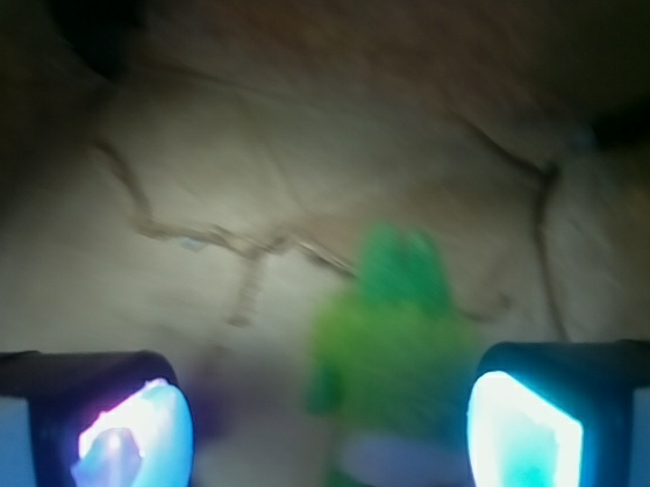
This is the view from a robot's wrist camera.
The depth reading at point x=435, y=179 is 12.9 cm.
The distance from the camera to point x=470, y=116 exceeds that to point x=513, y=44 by 2.4 cm.
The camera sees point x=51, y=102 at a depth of 11.7 cm.
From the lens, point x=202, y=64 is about 12.5 cm away.
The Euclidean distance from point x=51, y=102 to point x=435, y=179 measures 12.8 cm.
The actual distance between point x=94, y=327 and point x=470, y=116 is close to 13.4 cm.
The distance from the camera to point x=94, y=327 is 11.3 cm.
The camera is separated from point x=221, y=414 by 10.9 cm.
